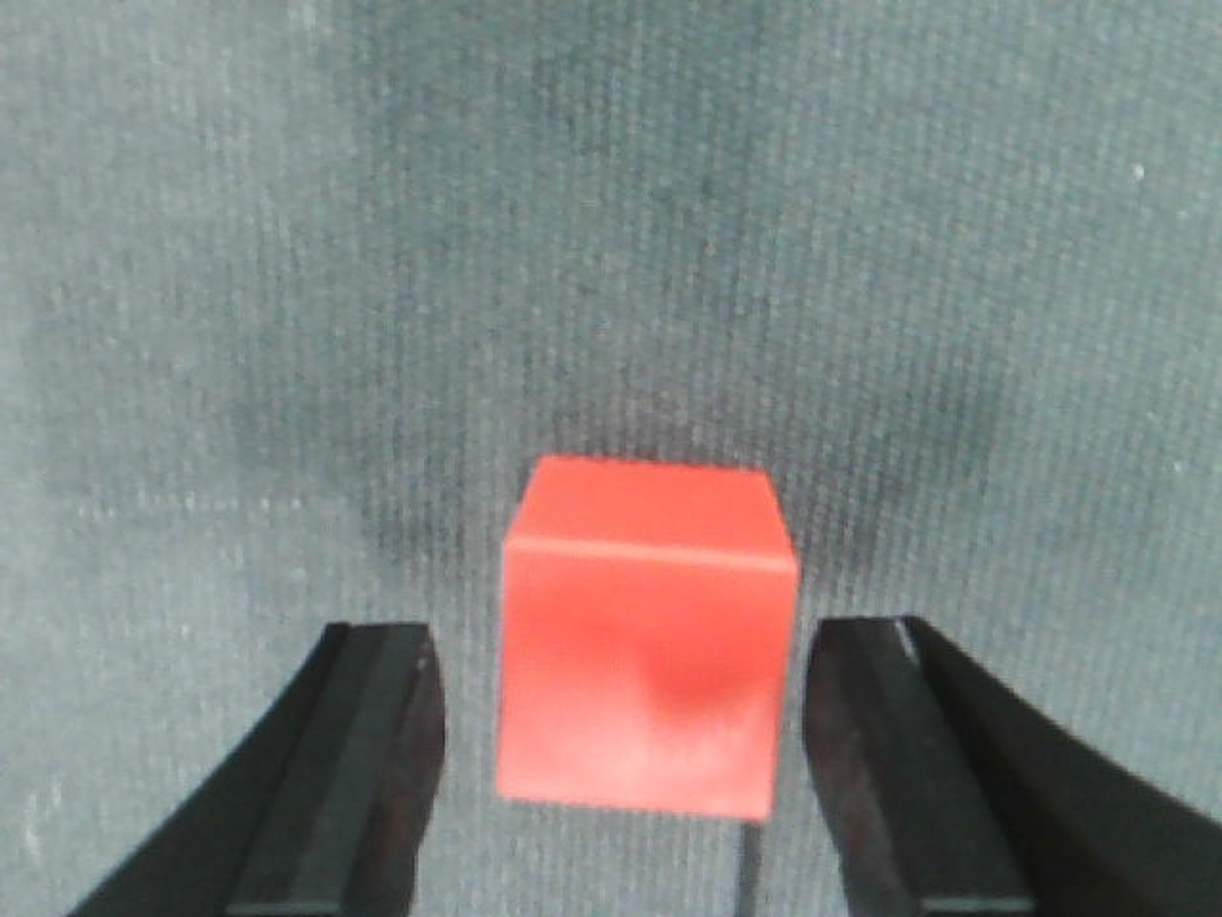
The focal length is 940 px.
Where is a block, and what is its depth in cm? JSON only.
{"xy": [648, 660], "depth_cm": 10.5}
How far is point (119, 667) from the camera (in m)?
0.149
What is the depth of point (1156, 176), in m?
0.121
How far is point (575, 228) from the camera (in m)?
0.127
